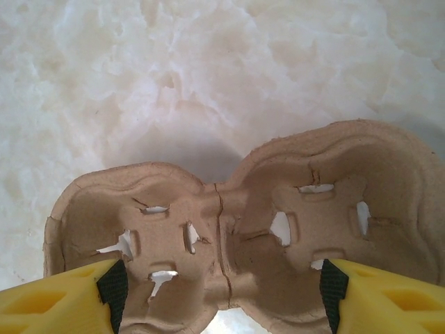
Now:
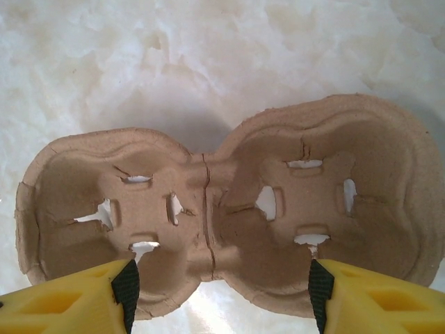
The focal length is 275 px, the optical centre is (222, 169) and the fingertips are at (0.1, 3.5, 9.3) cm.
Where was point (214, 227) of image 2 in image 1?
[228, 254]
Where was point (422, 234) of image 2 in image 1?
[439, 255]
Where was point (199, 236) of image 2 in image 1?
[215, 263]
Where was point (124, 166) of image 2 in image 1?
[142, 198]
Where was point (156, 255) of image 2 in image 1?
[174, 284]
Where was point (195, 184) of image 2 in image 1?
[209, 213]
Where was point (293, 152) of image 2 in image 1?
[303, 178]
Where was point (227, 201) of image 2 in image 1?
[240, 228]
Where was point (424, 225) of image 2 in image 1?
[440, 246]
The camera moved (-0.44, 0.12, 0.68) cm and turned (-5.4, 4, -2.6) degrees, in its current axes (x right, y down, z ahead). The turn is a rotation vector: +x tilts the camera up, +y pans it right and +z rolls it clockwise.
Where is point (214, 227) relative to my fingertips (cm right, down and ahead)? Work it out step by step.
Match in image 1: (228, 254)
Lens distortion: small
With the camera's turn undone = (228, 254) rotated by (5.4, -4, 2.6) degrees = (206, 226)
Parallax in x = 206 - 214 = -8 px, too small to triangulate
Depth by eye ≈ 14.4 cm
Right of the camera = (x - centre x) · depth / focal length = (214 - 222) · 14.4 / 275 = -0.4 cm
Down from the camera = (y - centre y) · depth / focal length = (227 - 169) · 14.4 / 275 = 3.0 cm
From the fingertips = (right, down, depth) - fingertips = (-0.4, 3.0, 14.4) - (0.1, 3.5, 9.3) = (-0.5, -0.5, 5.1) cm
Between the fingers? no
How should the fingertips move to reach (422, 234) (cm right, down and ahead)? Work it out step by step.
Match in image 1: (439, 255)
Lens distortion: small
With the camera's turn undone = (439, 255) rotated by (5.4, -4, 2.6) degrees = (401, 232)
Parallax in x = 401 - 422 = -21 px
Pixels from centre = 401 - 222 = 179 px
Depth = (focal length · move right - pixels from centre · move ahead) / parallax = (275 · (-0.44) - 179 · 0.68) / (-21) = (-121 - 121.72) / (-21) = -242.72 / (-21) = 11.6 cm
Right of the camera ≈ 8.6 cm
Down from the camera ≈ 2.8 cm
From the fingertips = (right, down, depth) - fingertips = (8.6, 2.8, 11.6) - (0.1, 3.5, 9.3) = (8.5, -0.7, 2.3) cm
Between the fingers? no
